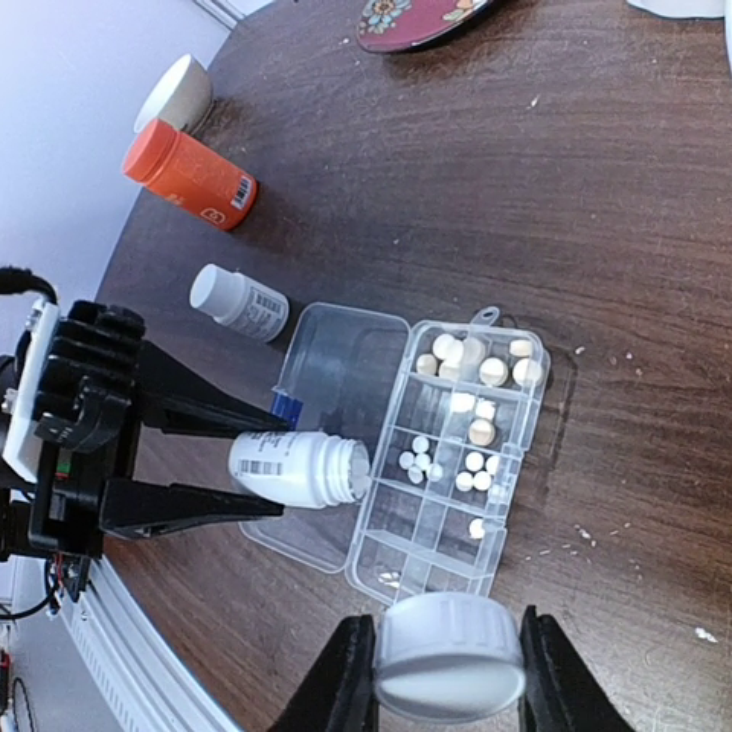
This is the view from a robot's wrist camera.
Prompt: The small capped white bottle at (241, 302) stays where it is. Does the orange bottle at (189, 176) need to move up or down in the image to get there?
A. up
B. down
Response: B. down

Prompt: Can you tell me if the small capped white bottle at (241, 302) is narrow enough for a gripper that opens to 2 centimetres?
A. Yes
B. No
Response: B. No

